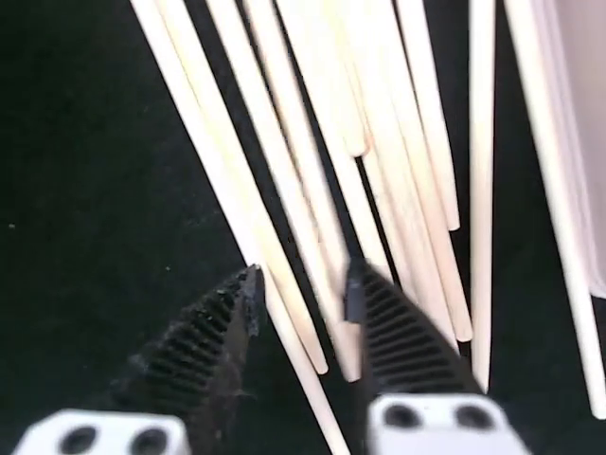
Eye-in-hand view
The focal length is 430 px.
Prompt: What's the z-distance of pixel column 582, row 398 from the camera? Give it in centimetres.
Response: 15.1

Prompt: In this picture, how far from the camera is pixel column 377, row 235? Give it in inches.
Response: 4.7

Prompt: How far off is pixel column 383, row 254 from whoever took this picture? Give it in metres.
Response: 0.122

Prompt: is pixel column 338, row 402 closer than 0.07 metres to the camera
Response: no

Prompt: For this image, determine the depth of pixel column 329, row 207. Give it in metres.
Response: 0.116

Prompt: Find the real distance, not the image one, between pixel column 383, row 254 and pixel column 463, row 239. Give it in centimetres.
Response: 2.4

